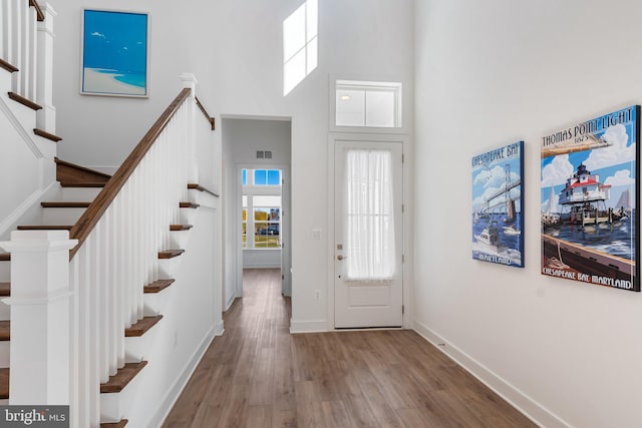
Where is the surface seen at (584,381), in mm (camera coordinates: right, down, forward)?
(1538, 978, 1887)

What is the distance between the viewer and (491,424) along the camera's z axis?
2.16 metres

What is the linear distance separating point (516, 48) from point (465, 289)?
2.05m

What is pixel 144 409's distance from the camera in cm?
195

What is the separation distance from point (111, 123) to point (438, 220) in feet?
12.8

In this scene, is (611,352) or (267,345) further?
(267,345)

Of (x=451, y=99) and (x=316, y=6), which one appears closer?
(x=451, y=99)

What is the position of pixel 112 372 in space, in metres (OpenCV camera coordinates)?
(-1.07, 0.82, 1.67)

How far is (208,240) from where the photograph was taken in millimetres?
3607

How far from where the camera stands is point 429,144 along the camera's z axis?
3766 mm

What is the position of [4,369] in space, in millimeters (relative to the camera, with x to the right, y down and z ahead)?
(-1433, 704, 1463)

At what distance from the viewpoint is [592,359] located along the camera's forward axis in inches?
72.6

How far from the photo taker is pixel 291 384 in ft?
8.89

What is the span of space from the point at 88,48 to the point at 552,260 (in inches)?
194

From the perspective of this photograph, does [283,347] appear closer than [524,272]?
No

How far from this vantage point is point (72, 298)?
129 cm

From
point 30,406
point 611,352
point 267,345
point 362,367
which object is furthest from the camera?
point 267,345

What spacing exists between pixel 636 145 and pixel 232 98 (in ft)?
12.0

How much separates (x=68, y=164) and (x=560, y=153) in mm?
3804

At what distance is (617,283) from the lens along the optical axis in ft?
5.53

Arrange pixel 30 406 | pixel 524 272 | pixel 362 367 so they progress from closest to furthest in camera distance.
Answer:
pixel 30 406 → pixel 524 272 → pixel 362 367

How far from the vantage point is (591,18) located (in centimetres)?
185

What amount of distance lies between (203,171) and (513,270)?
2.98 meters
